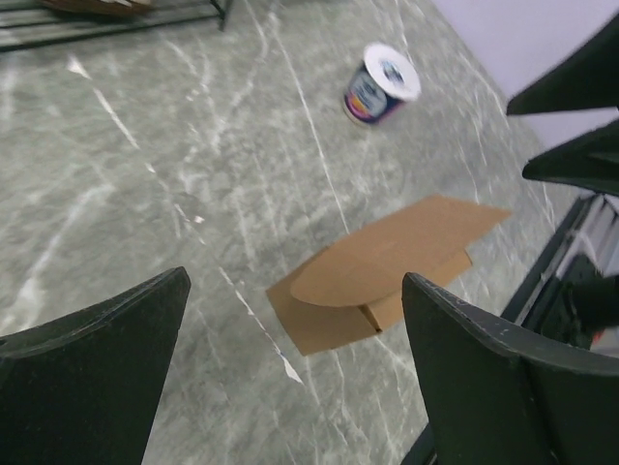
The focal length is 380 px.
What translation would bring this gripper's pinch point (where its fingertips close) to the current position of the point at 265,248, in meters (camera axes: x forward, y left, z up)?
(0.174, 0.030, 0.006)

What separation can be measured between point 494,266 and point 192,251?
1.158 feet

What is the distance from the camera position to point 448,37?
0.632 metres

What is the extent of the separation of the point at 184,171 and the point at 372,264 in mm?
190

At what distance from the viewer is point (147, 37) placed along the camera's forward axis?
1.152 feet

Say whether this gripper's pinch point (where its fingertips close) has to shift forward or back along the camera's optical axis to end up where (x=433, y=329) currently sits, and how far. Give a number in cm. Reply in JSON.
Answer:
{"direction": "back", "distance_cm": 4.0}

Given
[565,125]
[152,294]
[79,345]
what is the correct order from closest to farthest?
[79,345]
[152,294]
[565,125]

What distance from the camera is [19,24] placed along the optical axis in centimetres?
29.8

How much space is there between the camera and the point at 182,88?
34.7 centimetres

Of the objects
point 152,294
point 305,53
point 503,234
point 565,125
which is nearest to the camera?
point 152,294

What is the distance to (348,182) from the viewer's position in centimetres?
39.6

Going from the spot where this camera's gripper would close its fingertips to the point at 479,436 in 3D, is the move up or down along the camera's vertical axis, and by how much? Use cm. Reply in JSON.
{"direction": "down", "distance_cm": 2.5}

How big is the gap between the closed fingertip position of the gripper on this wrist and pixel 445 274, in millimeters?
150

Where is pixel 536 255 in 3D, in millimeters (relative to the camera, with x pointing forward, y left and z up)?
(503, -306, -27)

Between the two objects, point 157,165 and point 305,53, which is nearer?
point 157,165

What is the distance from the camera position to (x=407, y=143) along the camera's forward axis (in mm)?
467

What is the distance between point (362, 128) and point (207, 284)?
0.261 m

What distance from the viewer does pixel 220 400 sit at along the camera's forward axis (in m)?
0.262

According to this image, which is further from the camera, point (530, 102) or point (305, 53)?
point (305, 53)

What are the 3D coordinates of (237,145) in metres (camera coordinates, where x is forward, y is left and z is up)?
(0.350, 0.065, 0.082)

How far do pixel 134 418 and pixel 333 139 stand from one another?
35.1 cm

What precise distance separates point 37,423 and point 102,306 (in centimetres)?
3.7

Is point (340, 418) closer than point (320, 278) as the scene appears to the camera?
No

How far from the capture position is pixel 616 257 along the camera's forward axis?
596 mm

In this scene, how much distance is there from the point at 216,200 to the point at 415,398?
246mm

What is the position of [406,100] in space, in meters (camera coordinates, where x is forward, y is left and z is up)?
(0.391, -0.102, 0.139)

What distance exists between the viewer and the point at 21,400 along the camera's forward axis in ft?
0.211
